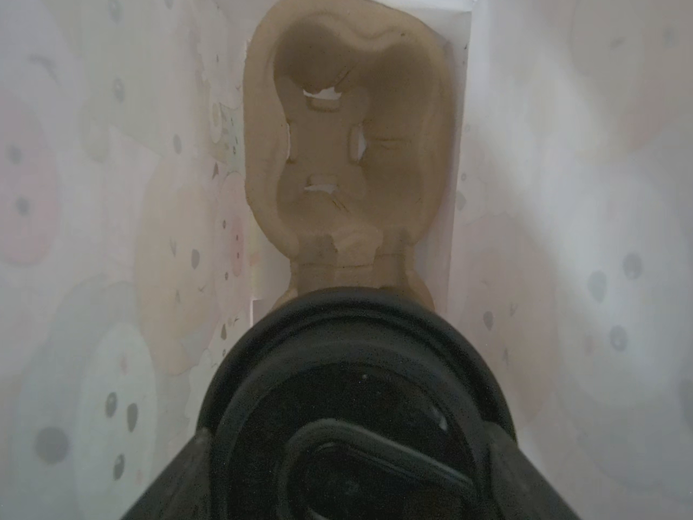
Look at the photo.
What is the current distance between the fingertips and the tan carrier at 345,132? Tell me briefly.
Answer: Measured from the fingertips, the tan carrier at 345,132 is 163 mm away.
